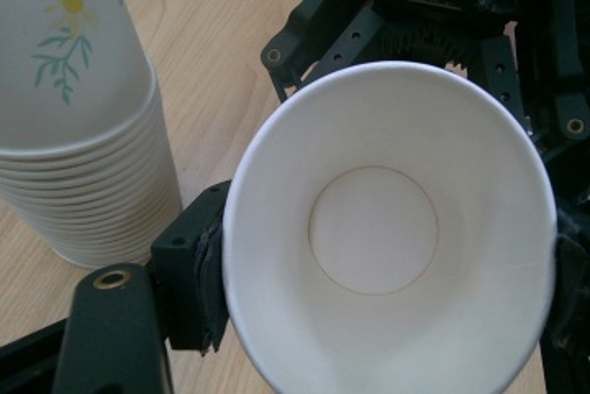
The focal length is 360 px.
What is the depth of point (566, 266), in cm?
7.3
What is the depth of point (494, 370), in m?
0.07
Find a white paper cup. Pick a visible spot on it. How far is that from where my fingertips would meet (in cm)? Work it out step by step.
Where the fingertips would meet: pixel (368, 217), depth ~ 11.2 cm
White paper cup: pixel (390, 219), depth ~ 11.0 cm
Forward = object depth - fingertip depth = 11.0 - 11.2 = -0.2 cm
Right of the fingertips ~ 0.7 cm
Down from the fingertips ~ 0.0 cm
Straight-line distance = sqrt(forward**2 + right**2 + down**2) = sqrt((-0.2)**2 + 0.7**2 + 0.0**2) = 0.7 cm
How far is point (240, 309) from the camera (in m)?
0.07
